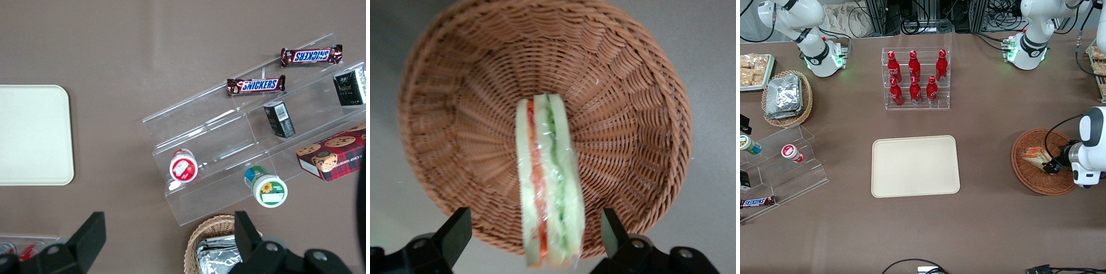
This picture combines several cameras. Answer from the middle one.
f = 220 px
1. How far is the basket near (627, 114) laterally from where the fingertips are?
Options: 90 millimetres left | 90 millimetres right
90 millimetres right
2. how far r the fingers from the sandwich near (548, 188)
Options: 26 millimetres | 48 millimetres | 89 millimetres
26 millimetres
3. How much approach distance remains between the fingertips and the basket near (627, 114)?
Options: 17 millimetres | 37 millimetres | 80 millimetres
80 millimetres
